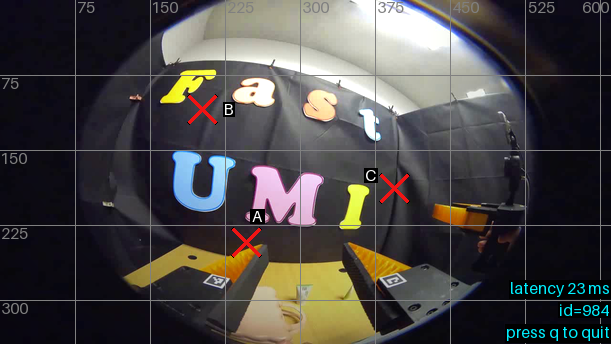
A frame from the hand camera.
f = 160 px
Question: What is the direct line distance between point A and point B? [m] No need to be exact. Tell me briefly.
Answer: Looks like 0.82 meters.

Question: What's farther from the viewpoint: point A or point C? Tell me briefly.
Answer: point C

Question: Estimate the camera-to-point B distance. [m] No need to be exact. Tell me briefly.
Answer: Roughly 0.60 meters.

